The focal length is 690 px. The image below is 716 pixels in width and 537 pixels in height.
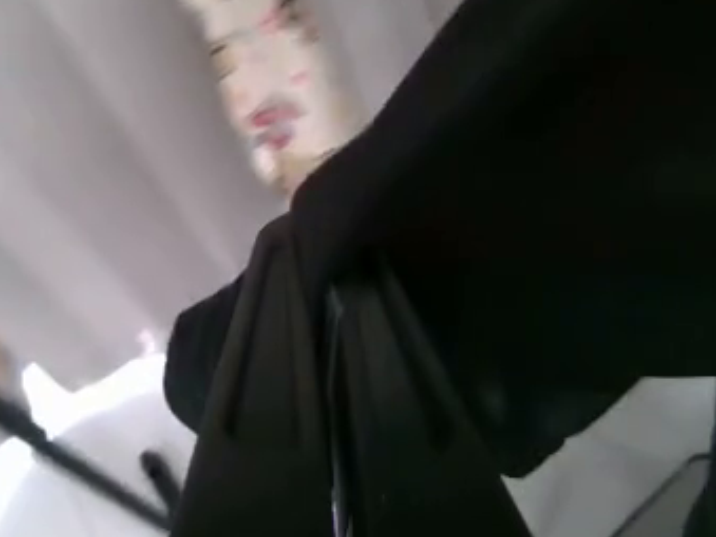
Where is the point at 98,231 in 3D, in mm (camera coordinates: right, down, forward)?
(-428, -60, 1085)

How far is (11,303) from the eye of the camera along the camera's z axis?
3.487ft

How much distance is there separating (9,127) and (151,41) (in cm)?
24.0

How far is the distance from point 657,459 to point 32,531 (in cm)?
98.9

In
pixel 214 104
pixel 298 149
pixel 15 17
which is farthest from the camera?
pixel 214 104

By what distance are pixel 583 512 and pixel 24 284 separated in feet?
2.969

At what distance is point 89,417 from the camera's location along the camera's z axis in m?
1.225

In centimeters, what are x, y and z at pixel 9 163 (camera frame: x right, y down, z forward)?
(-50.2, -15.0, 92.6)

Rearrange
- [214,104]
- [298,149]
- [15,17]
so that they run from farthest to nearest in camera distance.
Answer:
[214,104] > [15,17] > [298,149]

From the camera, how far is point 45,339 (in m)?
1.146

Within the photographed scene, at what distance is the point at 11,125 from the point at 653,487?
1018 mm

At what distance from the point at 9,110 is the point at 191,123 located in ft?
0.974

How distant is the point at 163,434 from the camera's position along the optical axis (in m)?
1.187

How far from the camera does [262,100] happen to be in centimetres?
64.3

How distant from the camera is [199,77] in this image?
1.052 metres

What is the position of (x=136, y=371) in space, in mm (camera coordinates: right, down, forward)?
(-421, 196, 1260)

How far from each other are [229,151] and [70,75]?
0.325 meters

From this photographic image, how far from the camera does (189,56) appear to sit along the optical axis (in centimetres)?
102.3

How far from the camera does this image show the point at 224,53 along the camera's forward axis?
617 mm

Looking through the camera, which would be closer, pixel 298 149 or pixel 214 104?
pixel 298 149

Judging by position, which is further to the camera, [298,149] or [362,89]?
[362,89]

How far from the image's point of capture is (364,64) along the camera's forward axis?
120.7 cm

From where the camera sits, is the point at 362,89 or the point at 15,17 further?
the point at 362,89
